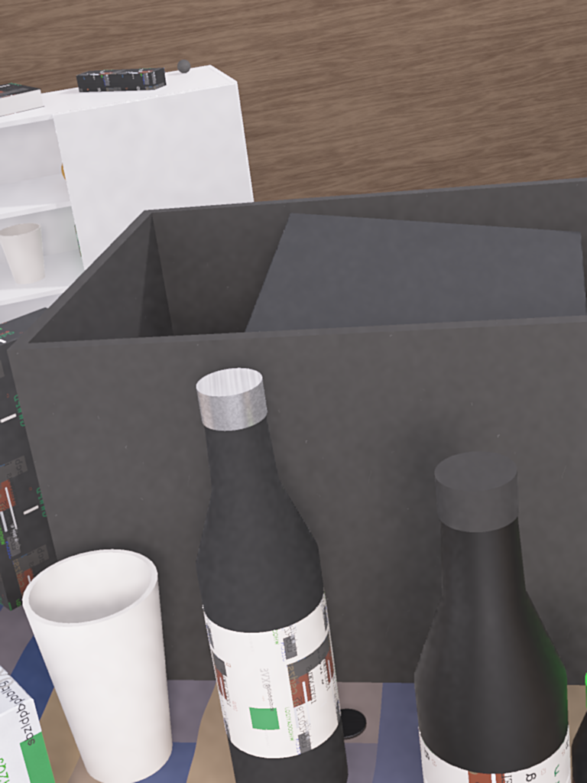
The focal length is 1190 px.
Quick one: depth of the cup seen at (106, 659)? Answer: 0.6 m.
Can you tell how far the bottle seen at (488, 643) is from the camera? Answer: 0.4 m.
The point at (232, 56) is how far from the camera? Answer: 3.9 m.
